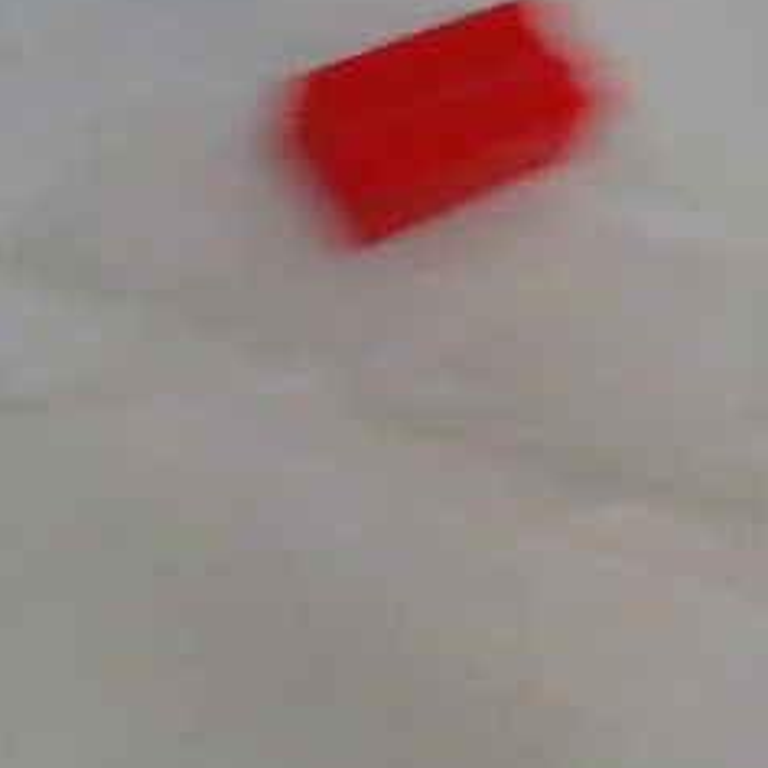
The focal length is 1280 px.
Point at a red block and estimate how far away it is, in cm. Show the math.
Position in the image: (431, 115)
Opposite edges: (297, 174), (586, 65)
Span in the image = √((586 - 297)² + (174 - 65)²) = 309 px
True span ≈ 6.4 cm
Distance = focal length · true span / span in the image = 1280 · 6.4 / 309 = 26.5 cm
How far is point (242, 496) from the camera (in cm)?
23.2
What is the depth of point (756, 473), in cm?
26.1
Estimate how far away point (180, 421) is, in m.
0.235
